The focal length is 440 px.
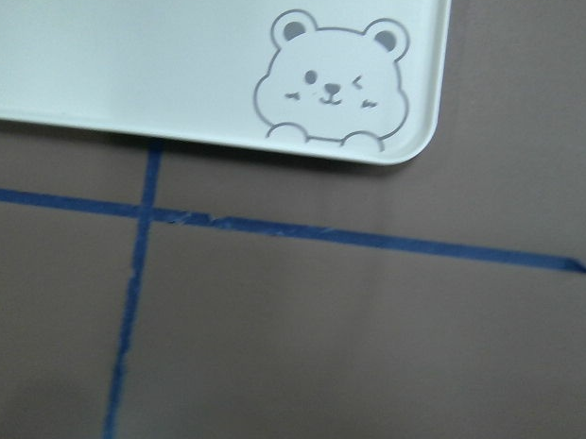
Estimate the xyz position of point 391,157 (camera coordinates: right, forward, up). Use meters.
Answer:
(0.071, 0.315, 0.045)

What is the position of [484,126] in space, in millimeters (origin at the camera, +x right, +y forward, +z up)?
(139, 317, 67)

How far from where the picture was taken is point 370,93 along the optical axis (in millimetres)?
321

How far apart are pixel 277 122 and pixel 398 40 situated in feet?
0.36

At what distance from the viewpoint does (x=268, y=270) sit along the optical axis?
1.040 feet

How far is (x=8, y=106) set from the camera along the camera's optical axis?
1.088 feet

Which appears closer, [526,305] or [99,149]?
[526,305]

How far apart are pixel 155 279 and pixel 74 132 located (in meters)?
0.13

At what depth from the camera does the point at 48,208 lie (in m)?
0.33

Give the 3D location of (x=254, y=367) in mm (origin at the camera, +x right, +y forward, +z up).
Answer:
(-27, 313, -106)

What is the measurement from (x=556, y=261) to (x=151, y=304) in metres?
0.29

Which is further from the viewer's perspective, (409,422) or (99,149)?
(99,149)

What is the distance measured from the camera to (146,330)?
1.043 feet

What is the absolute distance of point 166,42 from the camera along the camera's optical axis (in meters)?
0.33

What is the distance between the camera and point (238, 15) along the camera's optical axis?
12.98 inches

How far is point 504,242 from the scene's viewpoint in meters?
0.31

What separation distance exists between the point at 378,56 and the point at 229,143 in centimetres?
12.8

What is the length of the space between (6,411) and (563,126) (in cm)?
45.6

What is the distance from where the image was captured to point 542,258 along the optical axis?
0.31m

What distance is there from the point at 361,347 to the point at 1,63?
0.35 m
